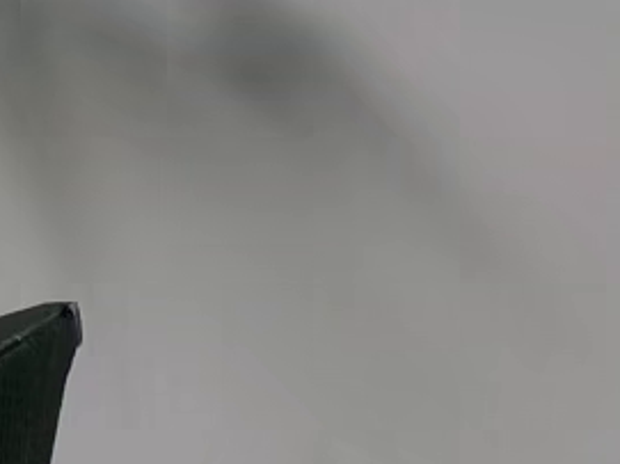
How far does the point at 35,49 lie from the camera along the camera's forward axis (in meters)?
0.297

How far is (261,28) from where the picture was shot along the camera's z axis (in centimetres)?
29.1

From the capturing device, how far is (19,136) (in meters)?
0.279

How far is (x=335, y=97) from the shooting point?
10.76 inches

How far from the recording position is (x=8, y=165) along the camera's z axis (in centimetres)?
27.2

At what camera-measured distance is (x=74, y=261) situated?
9.78 inches
